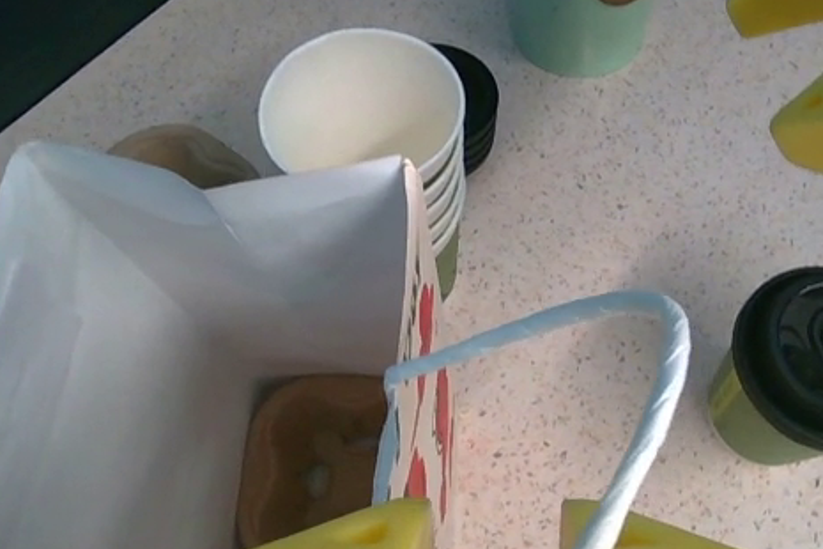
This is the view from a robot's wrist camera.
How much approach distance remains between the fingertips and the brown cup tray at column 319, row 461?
The brown cup tray at column 319, row 461: 232 mm.

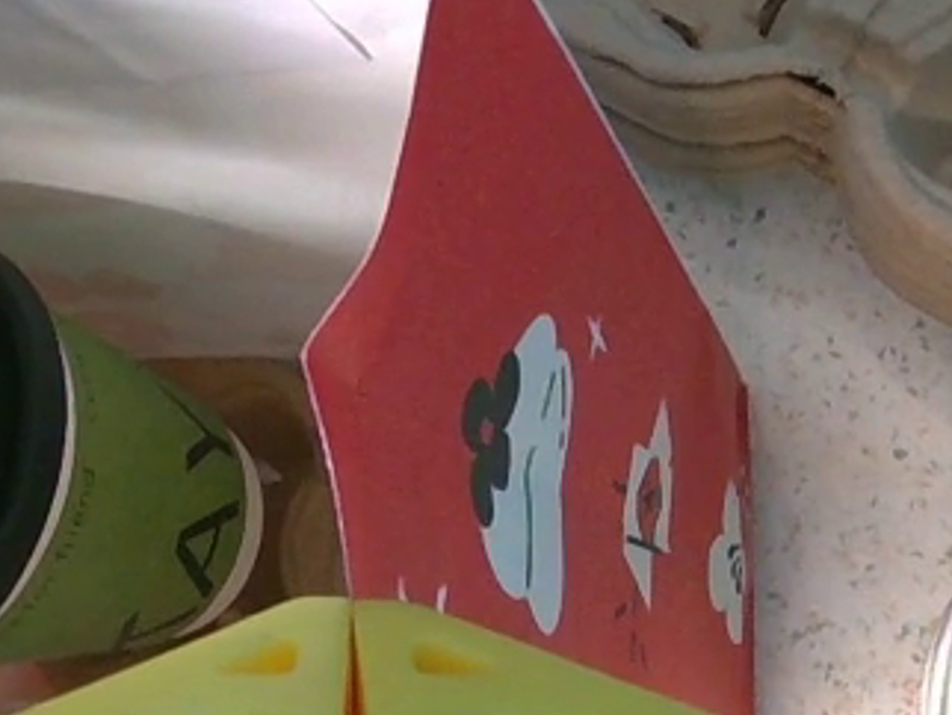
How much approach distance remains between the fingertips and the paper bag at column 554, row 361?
The paper bag at column 554, row 361: 54 mm.

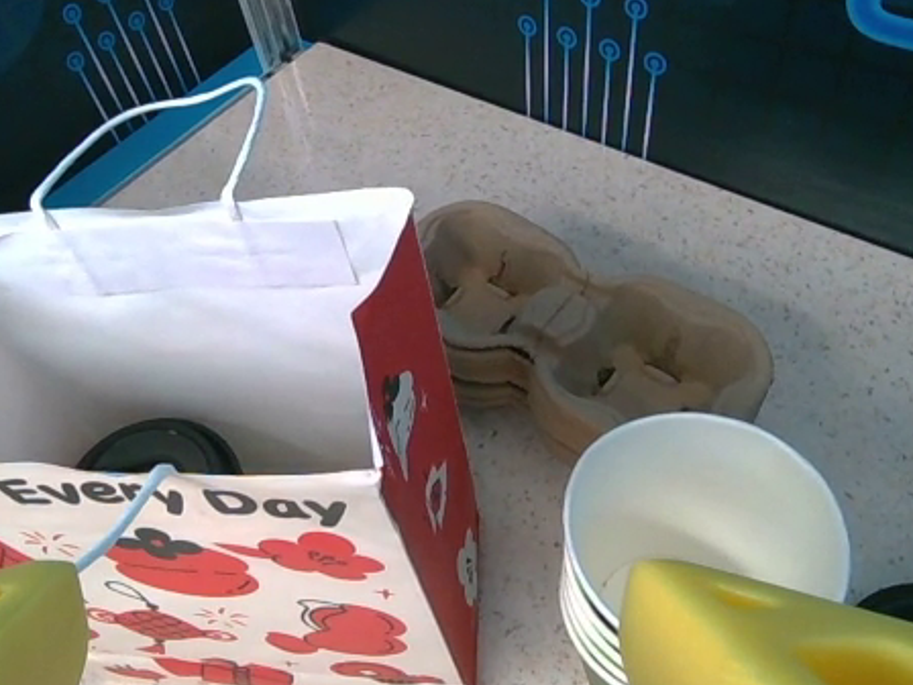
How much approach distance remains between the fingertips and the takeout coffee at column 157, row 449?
The takeout coffee at column 157, row 449: 250 mm.

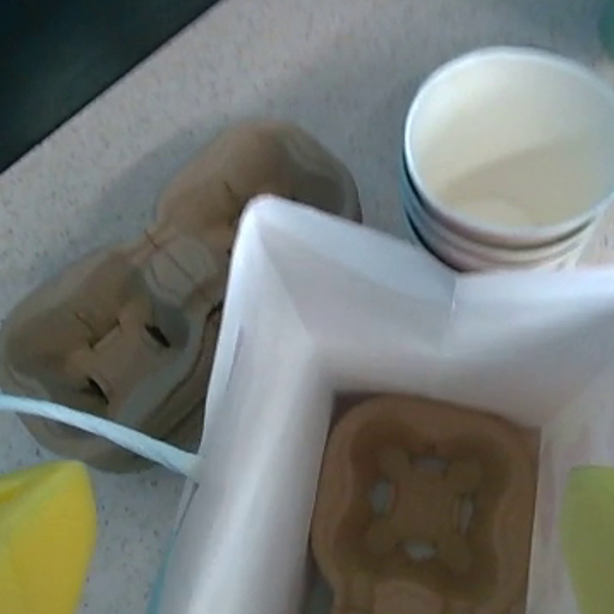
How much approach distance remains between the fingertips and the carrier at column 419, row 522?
The carrier at column 419, row 522: 193 mm.

